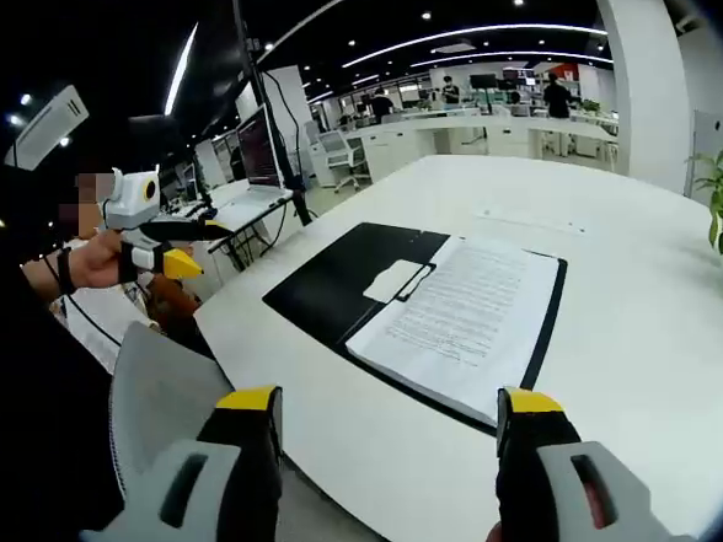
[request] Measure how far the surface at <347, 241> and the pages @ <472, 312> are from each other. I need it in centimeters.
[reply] Around 36.1 cm.
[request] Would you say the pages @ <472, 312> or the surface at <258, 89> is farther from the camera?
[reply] The surface at <258, 89> sits farther back.
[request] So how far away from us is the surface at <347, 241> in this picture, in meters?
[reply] Approximately 0.603 m.
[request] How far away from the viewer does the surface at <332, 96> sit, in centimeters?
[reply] The camera is 486.2 cm from the surface at <332, 96>.
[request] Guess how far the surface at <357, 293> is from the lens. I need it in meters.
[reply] Estimated at 0.436 m.
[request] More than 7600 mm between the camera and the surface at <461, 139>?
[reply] no
